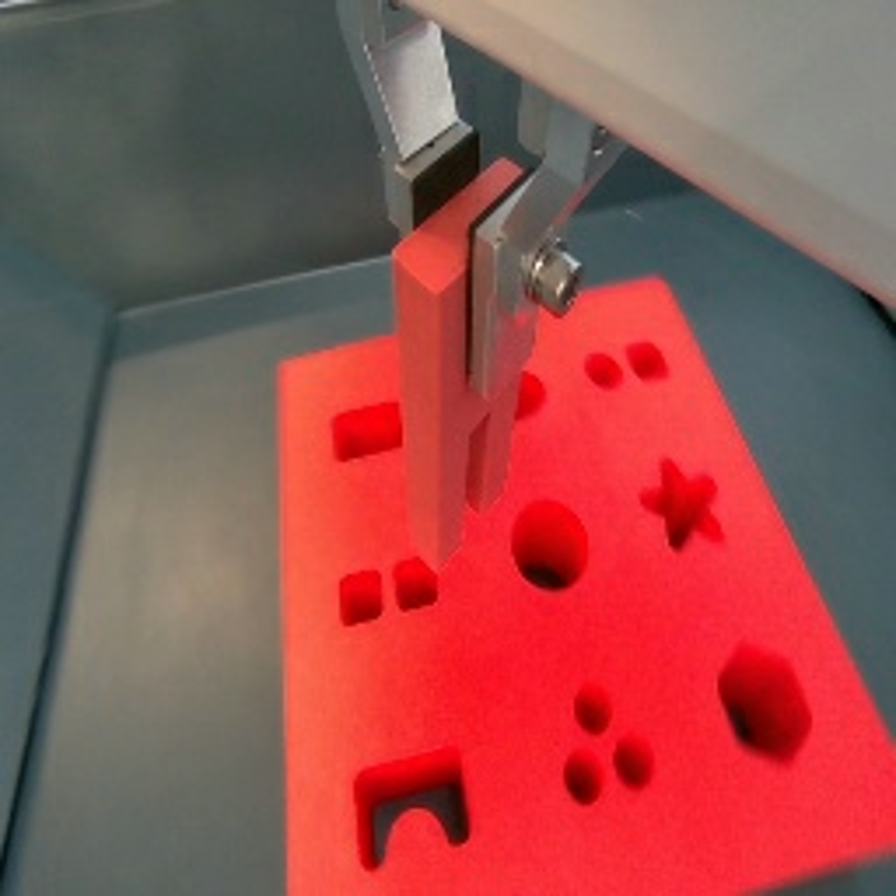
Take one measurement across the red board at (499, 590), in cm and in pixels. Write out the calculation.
Physical size ~ 22.9 cm
Opposite edges: (286, 594), (815, 585)
Size in the image = sqrt((815 - 286)**2 + (594 - 585)**2) = 529 px
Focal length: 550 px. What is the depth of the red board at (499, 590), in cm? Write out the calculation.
Distance from the camera = focal length * physical size / size in the image = 550 * 22.9 / 529 = 23.8 cm
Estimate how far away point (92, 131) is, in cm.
34.2
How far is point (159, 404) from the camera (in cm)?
35.9
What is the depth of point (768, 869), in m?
0.19
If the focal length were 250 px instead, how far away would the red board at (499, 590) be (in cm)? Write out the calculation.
Distance from the camera = focal length * physical size / size in the image = 250 * 22.9 / 529 = 10.8 cm
